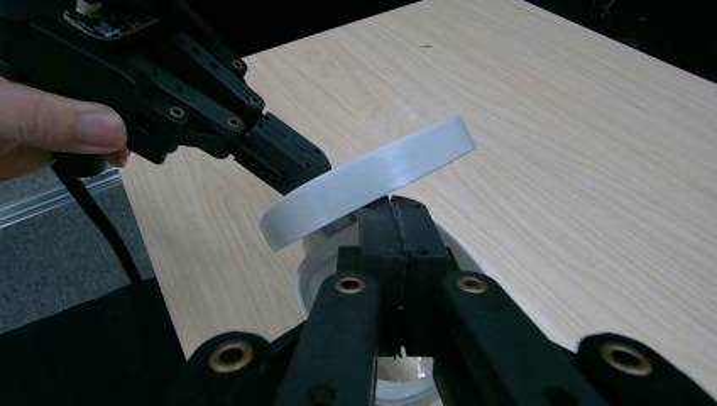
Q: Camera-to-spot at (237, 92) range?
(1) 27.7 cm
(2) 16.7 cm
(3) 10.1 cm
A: (2) 16.7 cm
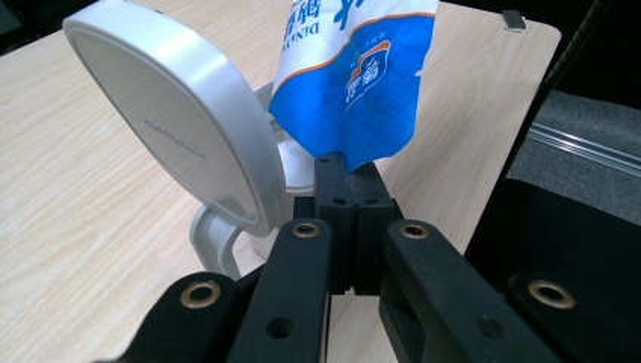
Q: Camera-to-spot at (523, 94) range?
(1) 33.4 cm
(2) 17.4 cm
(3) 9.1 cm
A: (1) 33.4 cm
